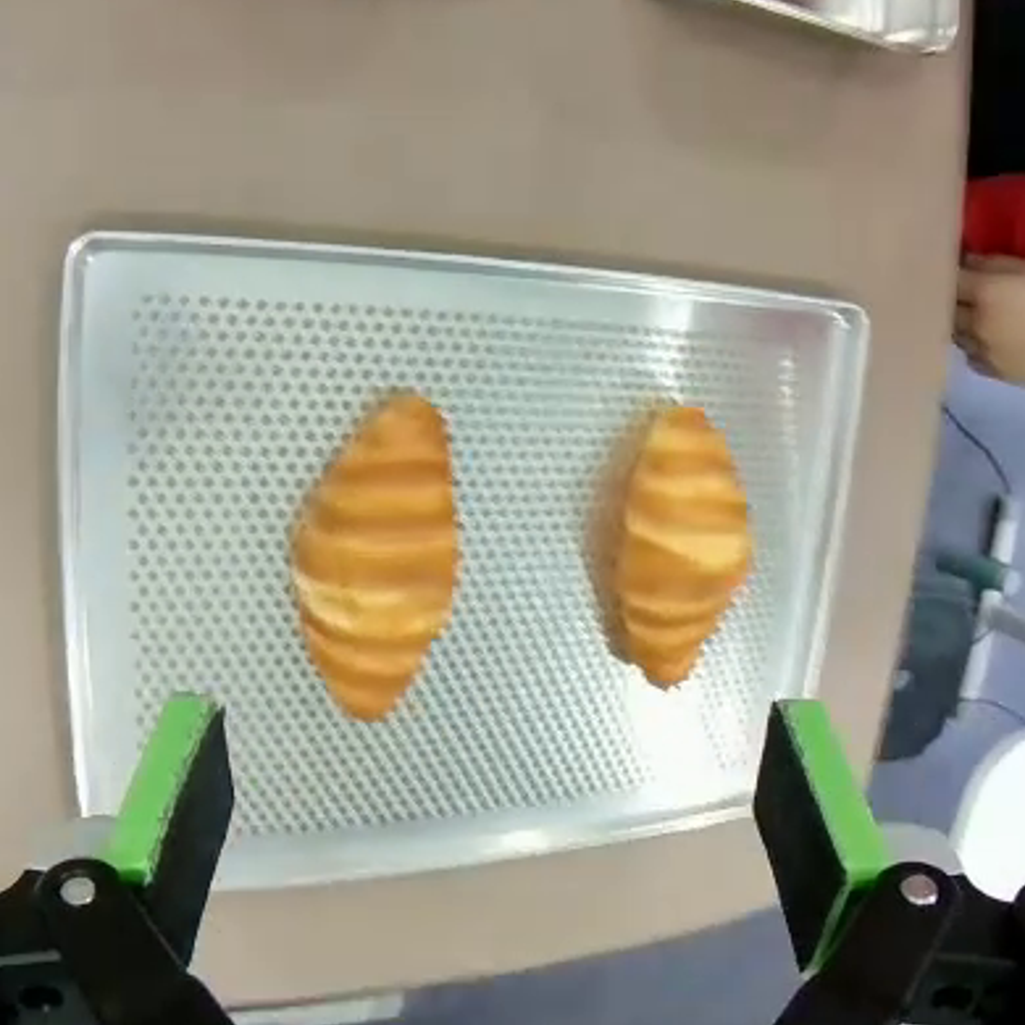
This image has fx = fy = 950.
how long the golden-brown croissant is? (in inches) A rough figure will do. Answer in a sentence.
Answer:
Lengthwise, the golden-brown croissant comes in at around 6 in.
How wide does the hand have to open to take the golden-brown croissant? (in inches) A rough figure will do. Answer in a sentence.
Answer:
Measured across, the golden-brown croissant comes to 3 in.
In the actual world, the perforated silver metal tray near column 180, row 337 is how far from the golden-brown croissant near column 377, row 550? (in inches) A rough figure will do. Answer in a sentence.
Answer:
The vector from the perforated silver metal tray to the golden-brown croissant has a length of 5 in.
